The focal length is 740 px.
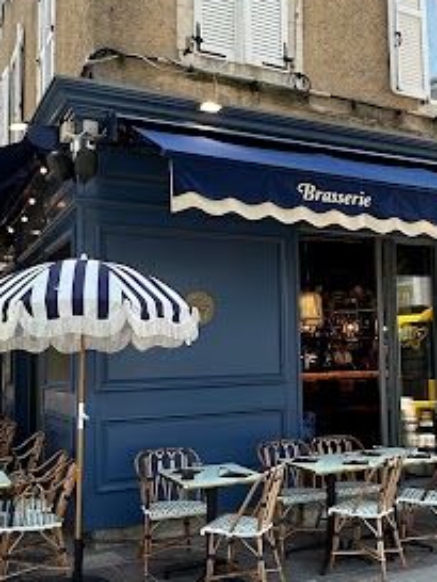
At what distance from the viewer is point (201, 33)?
307 inches

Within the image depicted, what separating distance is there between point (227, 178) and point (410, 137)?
11.1 ft

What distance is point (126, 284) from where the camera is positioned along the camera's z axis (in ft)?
17.6

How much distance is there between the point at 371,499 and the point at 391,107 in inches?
182

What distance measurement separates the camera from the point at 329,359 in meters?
9.33

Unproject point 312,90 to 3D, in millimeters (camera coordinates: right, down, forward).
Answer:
(1059, -2234, 8253)

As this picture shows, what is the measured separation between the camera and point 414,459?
22.0 ft

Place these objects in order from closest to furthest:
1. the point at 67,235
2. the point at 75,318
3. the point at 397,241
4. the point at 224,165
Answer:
the point at 75,318, the point at 224,165, the point at 67,235, the point at 397,241

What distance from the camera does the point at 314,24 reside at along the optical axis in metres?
8.42

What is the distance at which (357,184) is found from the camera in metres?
6.69

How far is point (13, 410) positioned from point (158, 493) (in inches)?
235

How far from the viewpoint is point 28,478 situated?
694 centimetres

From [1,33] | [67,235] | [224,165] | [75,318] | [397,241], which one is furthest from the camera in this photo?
[1,33]

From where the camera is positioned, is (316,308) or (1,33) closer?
(316,308)

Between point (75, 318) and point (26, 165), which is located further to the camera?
point (26, 165)

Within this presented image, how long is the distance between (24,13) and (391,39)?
5.58 metres

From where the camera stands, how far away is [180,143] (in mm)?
6422

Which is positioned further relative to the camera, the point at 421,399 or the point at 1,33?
the point at 1,33

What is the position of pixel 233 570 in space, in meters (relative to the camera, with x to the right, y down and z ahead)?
(0.13, 2.23, 5.96)

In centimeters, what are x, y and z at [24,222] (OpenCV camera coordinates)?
(-263, -94, 1077)

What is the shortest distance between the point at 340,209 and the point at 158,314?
220 cm

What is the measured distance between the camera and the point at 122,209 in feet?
24.0

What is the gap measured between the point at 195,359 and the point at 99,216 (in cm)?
166
